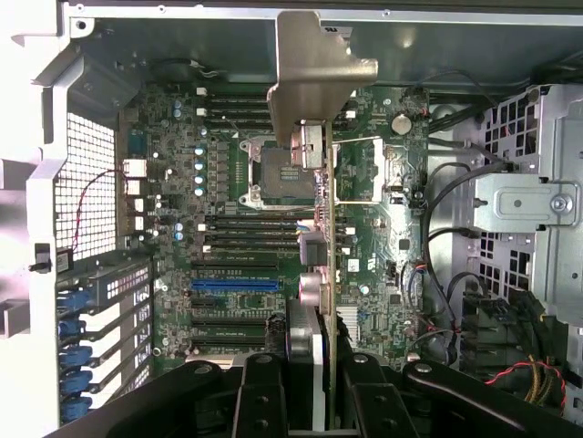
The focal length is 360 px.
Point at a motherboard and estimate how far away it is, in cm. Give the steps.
Pixel: (228, 209)
Edge pixels: (135, 229), (418, 222)
Apparent size = √((418 − 135)² + (229 − 222)²) = 283 px
Actual size ≈ 29.0 cm
Depth = focal length × actual size / apparent size = 360 × 29.0 / 283 = 36.9 cm
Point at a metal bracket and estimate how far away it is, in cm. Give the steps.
Pixel: (513, 203)
Edge pixels: (475, 203), (576, 203)
Apparent size = 576 − 475 = 101 px
Actual size ≈ 8.3 cm
Depth = focal length × actual size / apparent size = 360 × 8.3 / 101 = 29.6 cm
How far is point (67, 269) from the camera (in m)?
0.242
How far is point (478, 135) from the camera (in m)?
0.384
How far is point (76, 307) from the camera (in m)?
0.257
